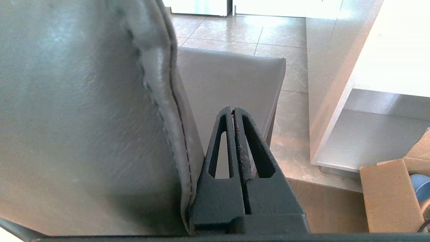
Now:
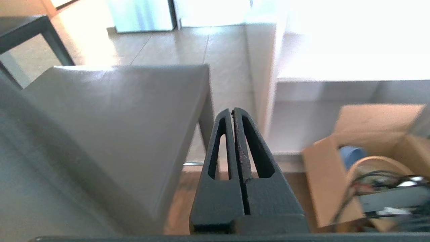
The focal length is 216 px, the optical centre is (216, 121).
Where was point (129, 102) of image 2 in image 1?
[200, 89]
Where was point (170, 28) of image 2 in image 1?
[224, 14]
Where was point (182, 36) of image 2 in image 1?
[235, 24]
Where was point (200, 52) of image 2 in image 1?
[252, 43]
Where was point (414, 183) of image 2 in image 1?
out of view
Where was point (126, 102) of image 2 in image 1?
[196, 89]
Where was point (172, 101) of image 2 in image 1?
[247, 96]
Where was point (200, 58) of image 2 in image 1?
[251, 49]
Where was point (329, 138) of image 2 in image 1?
[399, 161]
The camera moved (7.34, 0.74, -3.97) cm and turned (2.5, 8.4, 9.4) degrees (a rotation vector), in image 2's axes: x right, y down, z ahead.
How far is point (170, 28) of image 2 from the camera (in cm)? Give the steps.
Match in image 1: (224, 14)
Lens distortion: small
Corrected for the turn = (224, 14) rotated by (-2.5, -8.4, -9.4) degrees = (176, 27)
Shift in x = 176 − 170 = 6 px, too small to triangulate
Depth ≈ 224.9 cm
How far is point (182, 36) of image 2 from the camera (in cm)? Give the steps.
Match in image 1: (235, 24)
Lens distortion: small
Corrected for the turn = (235, 24) rotated by (-2.5, -8.4, -9.4) degrees = (188, 36)
Shift in x = 188 − 182 = 6 px, too small to triangulate
Depth ≈ 212.4 cm
